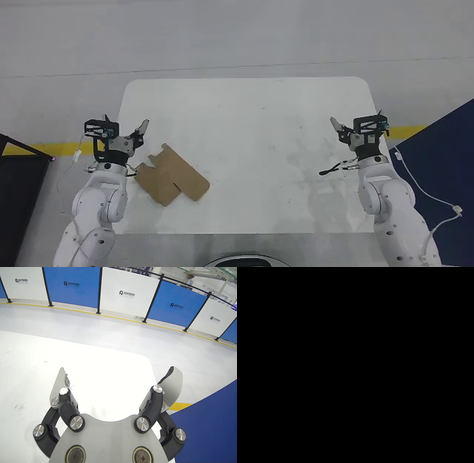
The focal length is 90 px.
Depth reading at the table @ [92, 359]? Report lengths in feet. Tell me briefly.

Roughly 1.2 feet.

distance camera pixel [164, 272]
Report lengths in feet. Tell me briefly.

Maybe 10.7 feet.

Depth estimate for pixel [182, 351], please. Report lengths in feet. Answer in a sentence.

Its depth is about 6.4 feet.

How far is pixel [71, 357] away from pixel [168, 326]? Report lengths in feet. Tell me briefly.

About 10.7 feet.

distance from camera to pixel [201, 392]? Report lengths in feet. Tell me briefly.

Maybe 4.2 feet.

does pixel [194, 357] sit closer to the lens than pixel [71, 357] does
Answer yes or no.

no

